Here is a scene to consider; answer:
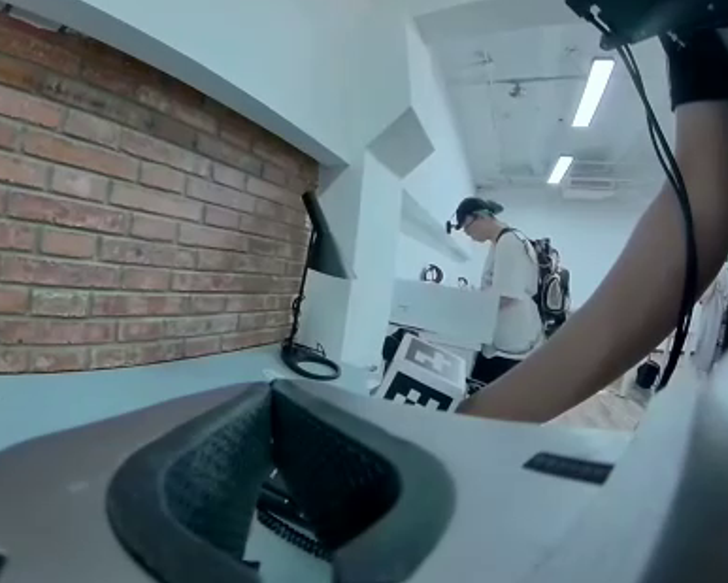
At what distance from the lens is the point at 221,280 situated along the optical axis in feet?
2.299

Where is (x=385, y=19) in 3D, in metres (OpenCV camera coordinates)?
(0.175, -1.076, 0.878)

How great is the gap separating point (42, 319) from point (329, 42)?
1125 mm

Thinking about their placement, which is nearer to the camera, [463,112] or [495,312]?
[495,312]

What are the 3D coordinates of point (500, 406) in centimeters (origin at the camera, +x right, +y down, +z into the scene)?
(12.6, 10.5, 26.3)

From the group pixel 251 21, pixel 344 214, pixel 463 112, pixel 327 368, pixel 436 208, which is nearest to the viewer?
pixel 251 21

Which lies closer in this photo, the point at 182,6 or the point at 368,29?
the point at 182,6

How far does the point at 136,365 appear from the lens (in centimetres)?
51.3

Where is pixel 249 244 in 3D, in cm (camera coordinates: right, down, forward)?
(-32.7, -13.3, 77.3)

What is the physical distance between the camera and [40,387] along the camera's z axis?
0.289 m

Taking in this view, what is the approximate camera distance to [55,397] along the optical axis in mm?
295

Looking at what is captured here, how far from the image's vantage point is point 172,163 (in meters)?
0.493

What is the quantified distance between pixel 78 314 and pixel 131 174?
0.313 meters

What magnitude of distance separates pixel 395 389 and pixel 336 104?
2.977 feet

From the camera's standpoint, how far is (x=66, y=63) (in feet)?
0.721

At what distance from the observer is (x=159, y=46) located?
29.8cm

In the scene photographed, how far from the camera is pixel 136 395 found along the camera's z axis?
16.34 inches

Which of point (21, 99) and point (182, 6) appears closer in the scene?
point (21, 99)

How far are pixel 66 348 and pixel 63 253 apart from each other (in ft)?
0.635

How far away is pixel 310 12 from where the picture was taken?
0.629 meters

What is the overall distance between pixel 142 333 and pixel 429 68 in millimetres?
1497

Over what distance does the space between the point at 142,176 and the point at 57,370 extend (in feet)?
1.479

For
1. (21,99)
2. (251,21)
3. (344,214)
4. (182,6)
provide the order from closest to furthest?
(21,99)
(182,6)
(251,21)
(344,214)
